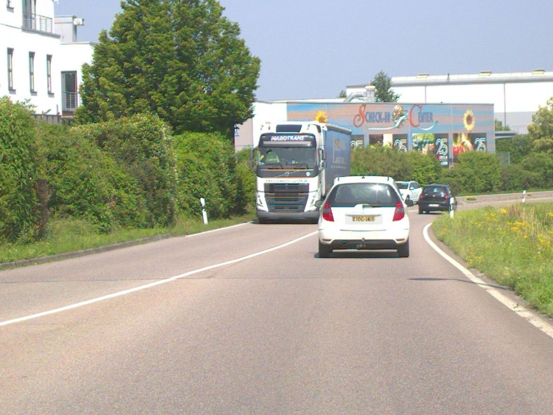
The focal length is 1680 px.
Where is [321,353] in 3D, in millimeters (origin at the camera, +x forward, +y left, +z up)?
(14129, -375, -1217)

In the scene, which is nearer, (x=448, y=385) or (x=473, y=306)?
(x=448, y=385)

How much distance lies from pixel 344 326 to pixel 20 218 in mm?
18415

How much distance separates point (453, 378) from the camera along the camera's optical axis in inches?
485

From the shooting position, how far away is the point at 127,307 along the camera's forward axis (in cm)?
1962

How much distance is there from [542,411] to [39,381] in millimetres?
3613

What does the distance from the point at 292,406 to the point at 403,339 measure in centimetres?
477

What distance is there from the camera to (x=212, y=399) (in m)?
11.2

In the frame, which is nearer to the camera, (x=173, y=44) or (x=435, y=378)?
(x=435, y=378)

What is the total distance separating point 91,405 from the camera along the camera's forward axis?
10752mm

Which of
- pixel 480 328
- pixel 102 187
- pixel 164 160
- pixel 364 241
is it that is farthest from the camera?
pixel 164 160

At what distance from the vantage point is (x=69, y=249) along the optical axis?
34.5m

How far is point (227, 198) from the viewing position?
207 ft

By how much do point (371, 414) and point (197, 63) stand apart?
57.4 metres

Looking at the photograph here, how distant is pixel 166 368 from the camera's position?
12996 mm

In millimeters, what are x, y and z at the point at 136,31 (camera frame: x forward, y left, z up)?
(67737, 5661, 7055)

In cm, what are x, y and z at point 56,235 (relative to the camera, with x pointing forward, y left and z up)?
(3800, 498, -61)

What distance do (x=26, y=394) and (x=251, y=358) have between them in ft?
9.46

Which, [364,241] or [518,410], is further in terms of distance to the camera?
[364,241]

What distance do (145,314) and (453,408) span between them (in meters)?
8.32

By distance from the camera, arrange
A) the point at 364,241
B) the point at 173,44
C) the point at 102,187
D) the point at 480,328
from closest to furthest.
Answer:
the point at 480,328 → the point at 364,241 → the point at 102,187 → the point at 173,44

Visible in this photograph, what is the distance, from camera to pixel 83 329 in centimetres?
1666

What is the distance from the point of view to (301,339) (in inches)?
613
